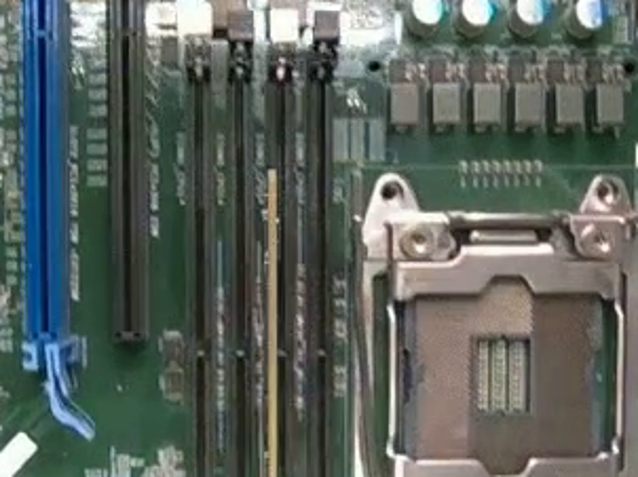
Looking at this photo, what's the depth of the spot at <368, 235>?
0.217 m

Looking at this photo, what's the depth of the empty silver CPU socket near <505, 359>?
0.221 m

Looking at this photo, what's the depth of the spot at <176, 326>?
0.213 m

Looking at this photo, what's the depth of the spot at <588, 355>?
0.223 m

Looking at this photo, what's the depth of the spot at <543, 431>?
0.221 m

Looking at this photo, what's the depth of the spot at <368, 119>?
0.219 m

